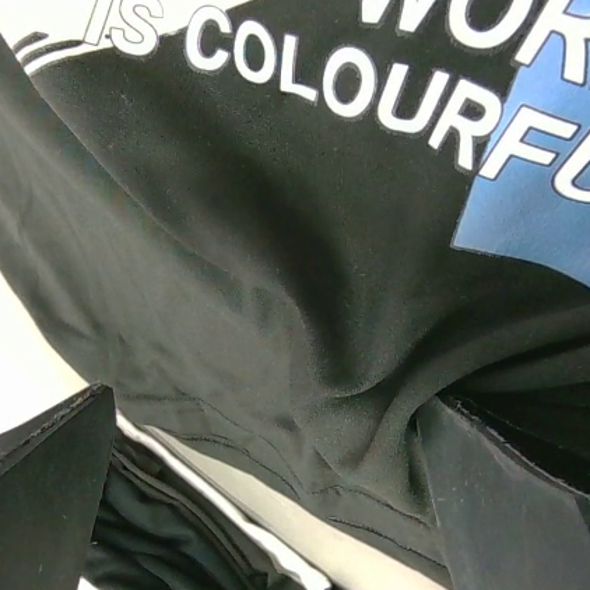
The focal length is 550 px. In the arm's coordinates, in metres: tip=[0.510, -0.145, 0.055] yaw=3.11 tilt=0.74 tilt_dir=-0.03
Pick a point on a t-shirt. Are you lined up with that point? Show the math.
T-shirt: pixel (288, 214)
Spot straight below the gripper: (301, 361)
Error right in the image ≈ -0.010 m
Error up in the image ≈ 0.045 m
Image right, in the arm's axes = (cos(yaw), sin(yaw)) = (cos(3.11), sin(3.11)) = (-1.000, 0.032)
Image up, in the arm's axes = (-sin(yaw), cos(yaw)) = (-0.032, -1.000)
Move = error right · image right + error up · image up = -0.010 · (-1.000, 0.032) + 0.045 · (-0.032, -1.000) = (0.009, -0.045) m
New position = tip + move = (0.510, -0.145) + (0.009, -0.045) = (0.519, -0.190) m
Length of the move = √(0.009² + (-0.045)²) = 0.046 m
Lined up (within 0.02 m)? 0.046 ≥ 0.02, so no
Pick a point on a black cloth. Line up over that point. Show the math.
Black cloth: pixel (167, 555)
Spot straight below the gripper: (301, 361)
Error right in the image ≈ -0.062 m
Error up in the image ≈ -0.214 m
Image right, in the arm's axes = (cos(yaw), sin(yaw)) = (cos(3.11), sin(3.11)) = (-1.000, 0.032)
Image up, in the arm's axes = (-sin(yaw), cos(yaw)) = (-0.032, -1.000)
Move = error right · image right + error up · image up = -0.062 · (-1.000, 0.032) + (-0.214) · (-0.032, -1.000) = (0.069, 0.212) m
New position = tip + move = (0.510, -0.145) + (0.069, 0.212) = (0.579, 0.067) m
Length of the move = √(0.069² + 0.212²) = 0.223 m
Lined up before the move (within 0.02 m)? 0.223 ≥ 0.02, so no
